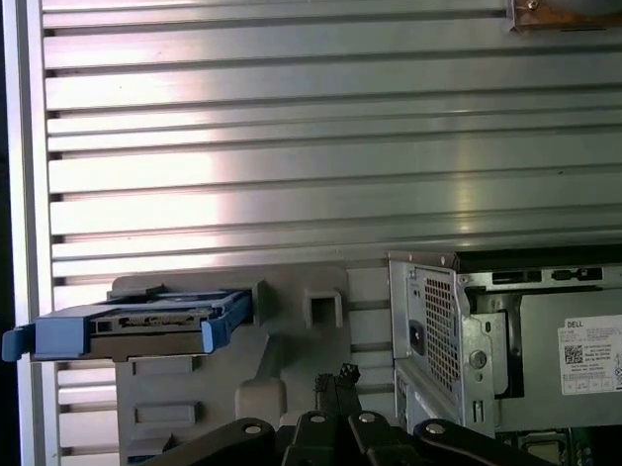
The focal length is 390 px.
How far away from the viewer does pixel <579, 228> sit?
37.8 cm
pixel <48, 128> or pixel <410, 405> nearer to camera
Pixel <410, 405>
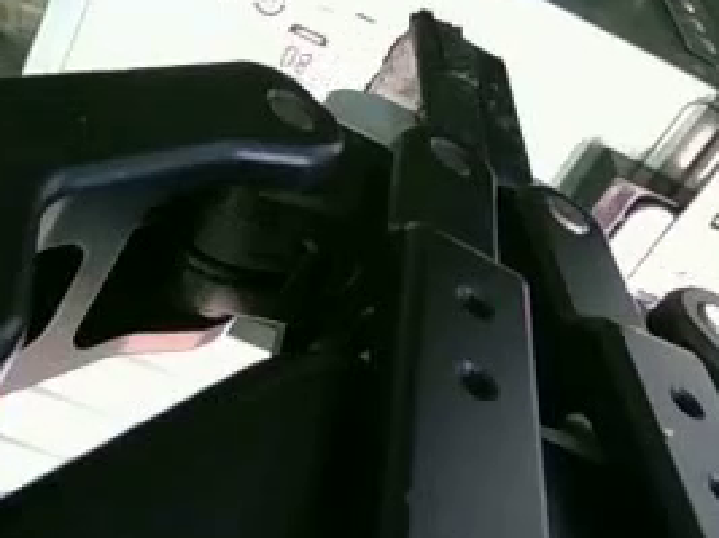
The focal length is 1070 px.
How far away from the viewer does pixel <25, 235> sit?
8.2 cm
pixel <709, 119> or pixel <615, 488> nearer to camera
Pixel <615, 488>
